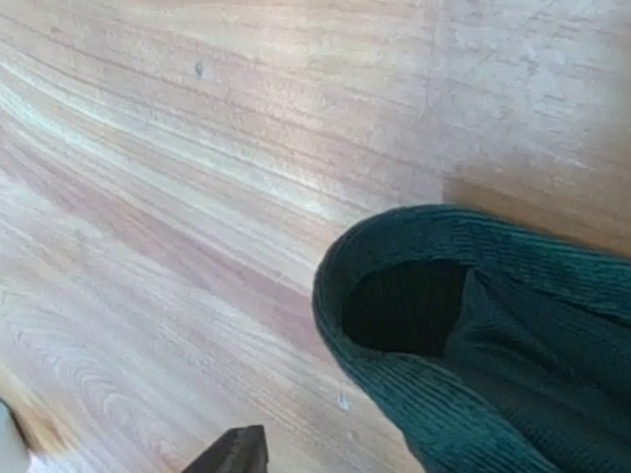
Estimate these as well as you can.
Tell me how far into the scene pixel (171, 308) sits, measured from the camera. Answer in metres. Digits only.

0.221

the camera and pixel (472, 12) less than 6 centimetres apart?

No.

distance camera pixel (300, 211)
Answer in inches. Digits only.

6.1

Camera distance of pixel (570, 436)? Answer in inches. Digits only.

4.0

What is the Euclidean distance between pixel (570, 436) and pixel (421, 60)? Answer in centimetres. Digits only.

4.9

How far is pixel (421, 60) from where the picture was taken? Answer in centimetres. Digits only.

11.7

